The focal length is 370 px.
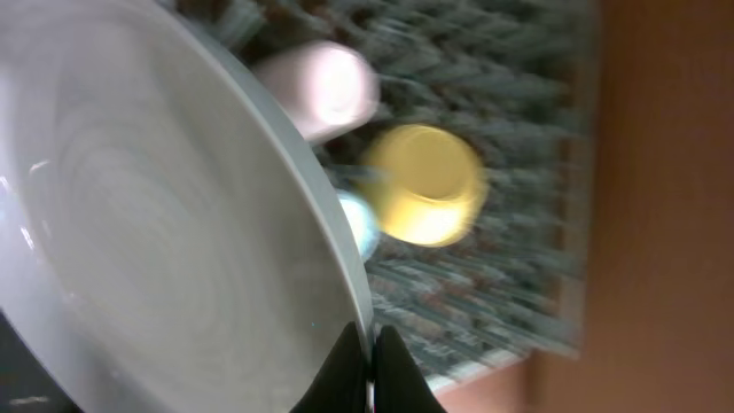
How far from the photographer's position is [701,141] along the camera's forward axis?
42.8cm

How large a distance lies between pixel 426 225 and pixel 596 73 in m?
0.362

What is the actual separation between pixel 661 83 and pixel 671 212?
6.34 inches

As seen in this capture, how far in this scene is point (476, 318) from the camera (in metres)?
0.491

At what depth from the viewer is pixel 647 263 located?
1.555 ft

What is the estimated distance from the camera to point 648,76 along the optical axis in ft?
1.526

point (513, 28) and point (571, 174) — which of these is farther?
point (571, 174)

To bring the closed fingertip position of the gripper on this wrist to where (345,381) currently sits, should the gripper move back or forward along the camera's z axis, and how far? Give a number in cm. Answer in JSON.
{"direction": "back", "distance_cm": 3.1}

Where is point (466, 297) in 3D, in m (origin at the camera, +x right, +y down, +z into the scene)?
(0.133, 0.119, 0.481)

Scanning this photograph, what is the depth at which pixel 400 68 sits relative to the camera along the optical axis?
0.400 metres

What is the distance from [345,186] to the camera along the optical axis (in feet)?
1.182

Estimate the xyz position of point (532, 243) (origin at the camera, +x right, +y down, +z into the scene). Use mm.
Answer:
(233, 52, 511)

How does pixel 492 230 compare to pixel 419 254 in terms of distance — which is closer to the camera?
pixel 419 254

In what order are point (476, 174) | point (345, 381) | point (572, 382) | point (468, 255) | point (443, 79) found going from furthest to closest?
point (572, 382) → point (468, 255) → point (443, 79) → point (476, 174) → point (345, 381)

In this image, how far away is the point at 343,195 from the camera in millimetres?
276

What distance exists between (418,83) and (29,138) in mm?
351

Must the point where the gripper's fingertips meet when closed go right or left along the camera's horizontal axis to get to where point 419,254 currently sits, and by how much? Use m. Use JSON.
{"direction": "right", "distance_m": 0.065}

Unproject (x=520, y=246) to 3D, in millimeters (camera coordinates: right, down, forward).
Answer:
(216, 56, 512)

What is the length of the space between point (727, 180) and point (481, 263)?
0.283 metres

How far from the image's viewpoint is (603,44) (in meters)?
0.493

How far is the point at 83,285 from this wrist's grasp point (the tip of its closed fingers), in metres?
0.125

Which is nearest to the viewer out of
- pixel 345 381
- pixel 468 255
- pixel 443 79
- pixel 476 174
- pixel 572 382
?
pixel 345 381

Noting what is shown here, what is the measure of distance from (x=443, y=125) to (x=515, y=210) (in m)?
0.164

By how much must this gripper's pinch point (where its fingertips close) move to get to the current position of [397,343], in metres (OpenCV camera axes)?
(0.007, -0.005, -0.015)

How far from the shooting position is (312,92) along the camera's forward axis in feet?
0.836

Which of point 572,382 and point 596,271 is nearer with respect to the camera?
point 596,271

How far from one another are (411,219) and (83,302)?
234mm
